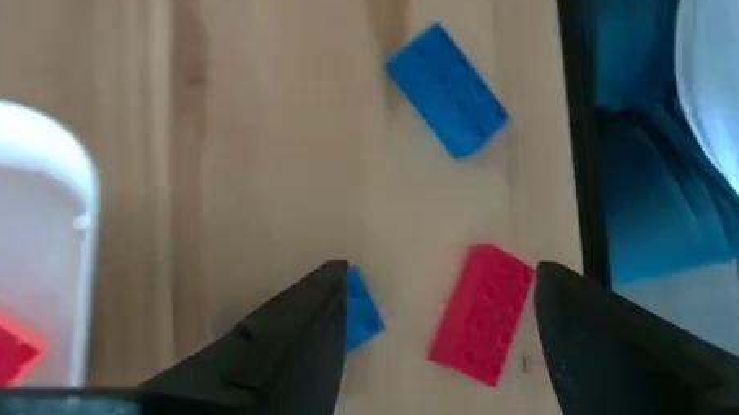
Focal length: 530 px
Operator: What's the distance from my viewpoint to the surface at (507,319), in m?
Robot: 0.269 m
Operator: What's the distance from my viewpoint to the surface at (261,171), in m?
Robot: 0.238 m
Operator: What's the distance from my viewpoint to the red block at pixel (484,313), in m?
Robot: 0.265 m
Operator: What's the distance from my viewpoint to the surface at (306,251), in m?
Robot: 0.242 m
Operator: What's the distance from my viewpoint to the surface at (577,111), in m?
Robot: 0.313 m
